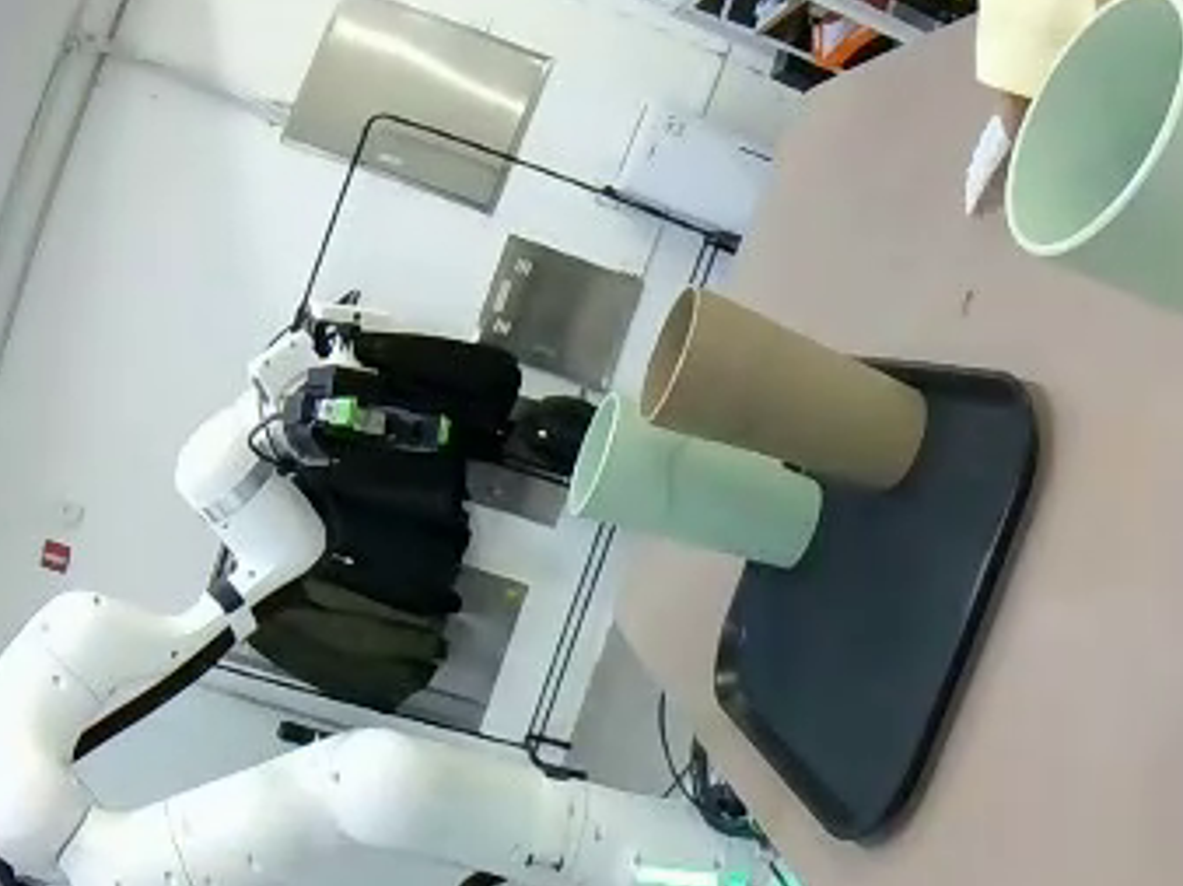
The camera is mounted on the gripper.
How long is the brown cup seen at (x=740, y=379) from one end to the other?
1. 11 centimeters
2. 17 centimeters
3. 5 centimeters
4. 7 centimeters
2
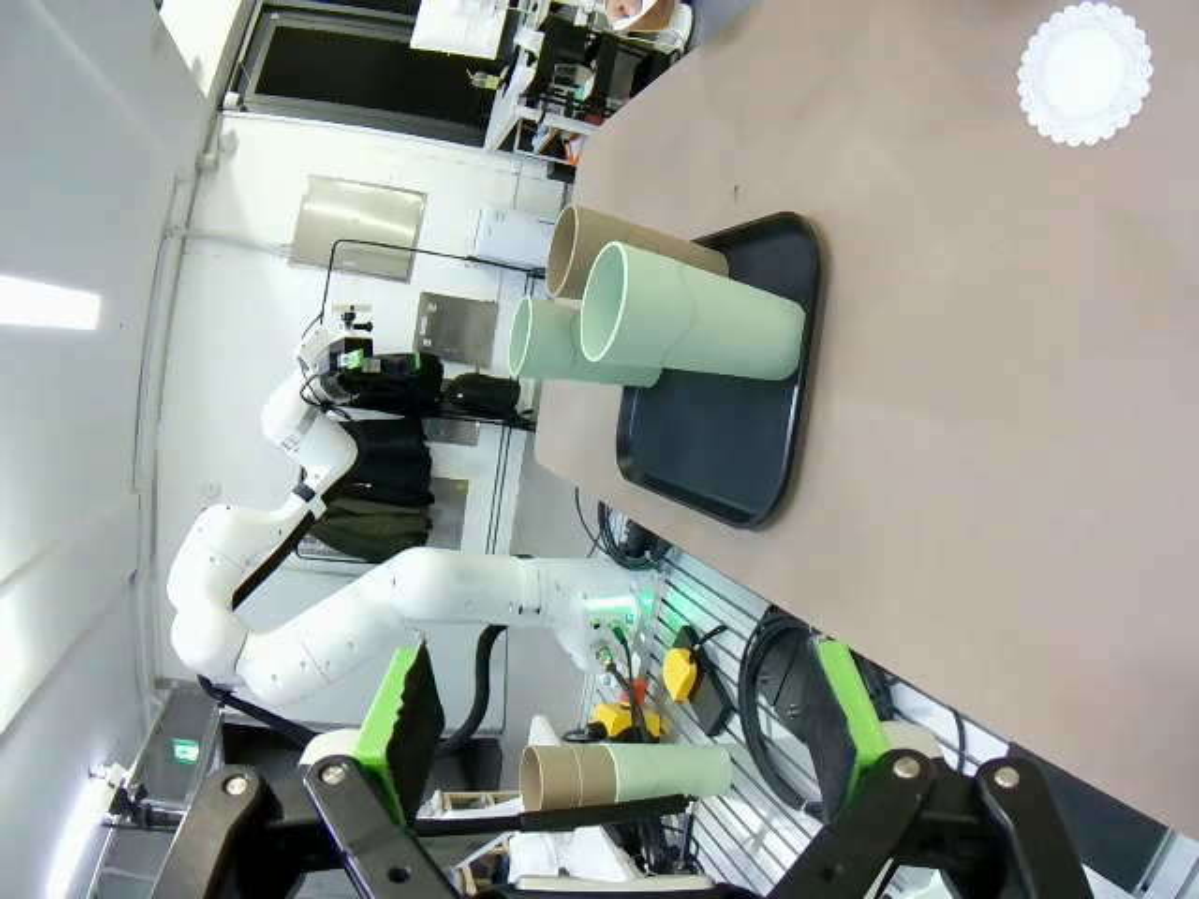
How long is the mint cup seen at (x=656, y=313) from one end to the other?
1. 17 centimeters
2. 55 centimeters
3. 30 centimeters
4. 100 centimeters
1
